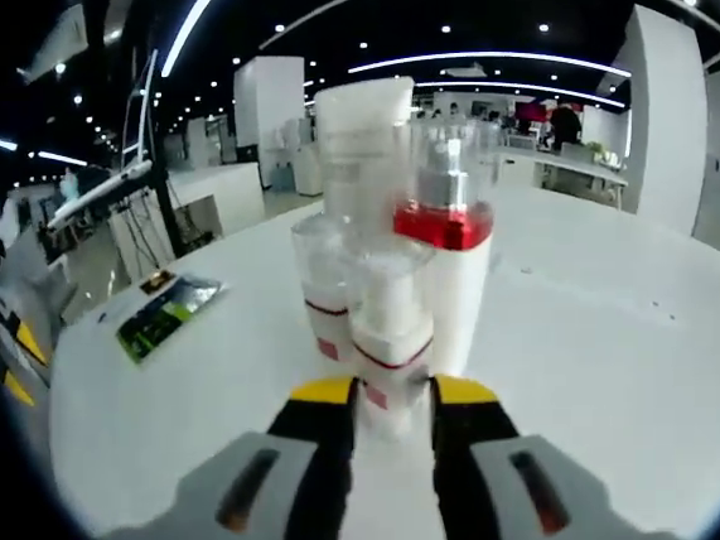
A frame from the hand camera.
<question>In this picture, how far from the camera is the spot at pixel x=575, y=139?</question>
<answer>257.8 cm from the camera.</answer>
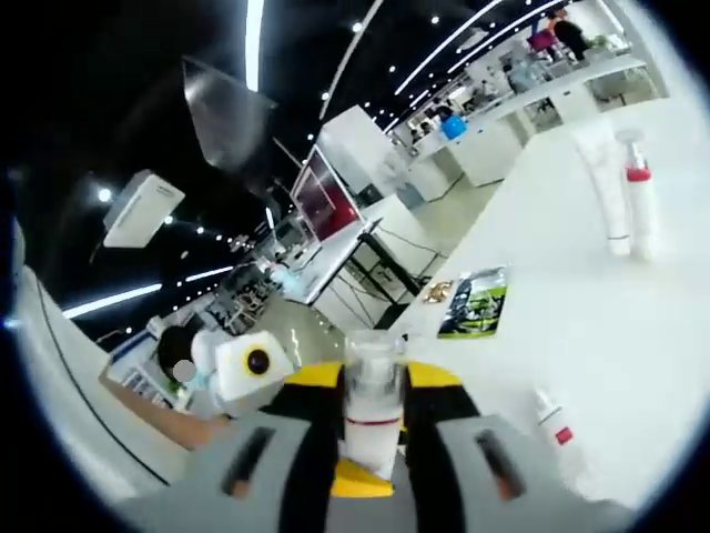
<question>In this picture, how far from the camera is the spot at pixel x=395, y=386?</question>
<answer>10.1 cm from the camera.</answer>
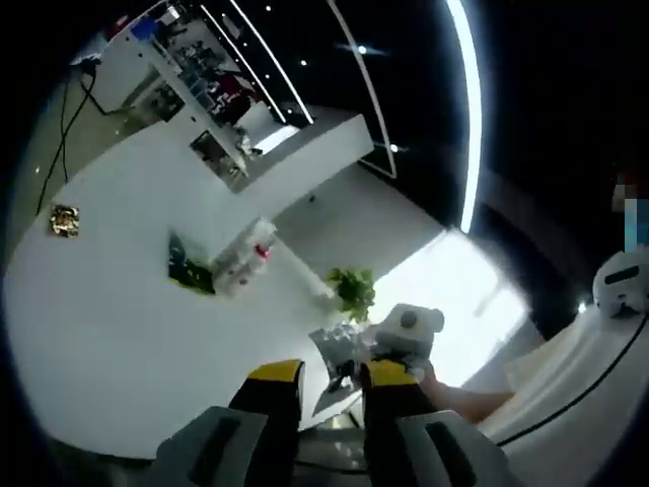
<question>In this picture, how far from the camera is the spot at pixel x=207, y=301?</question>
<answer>36.8 cm from the camera.</answer>
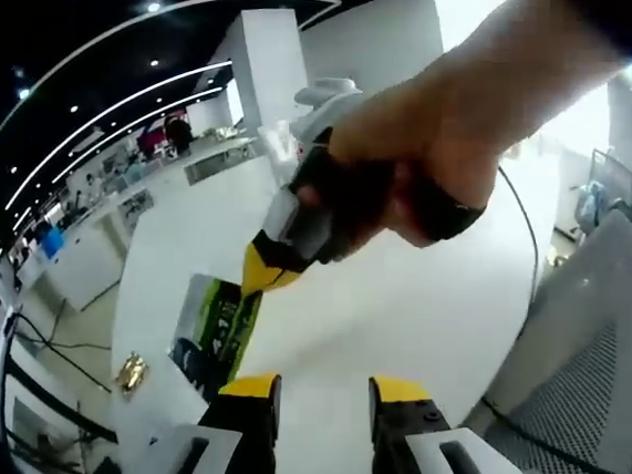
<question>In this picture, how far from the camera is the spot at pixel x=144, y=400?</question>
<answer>16.8 cm from the camera.</answer>
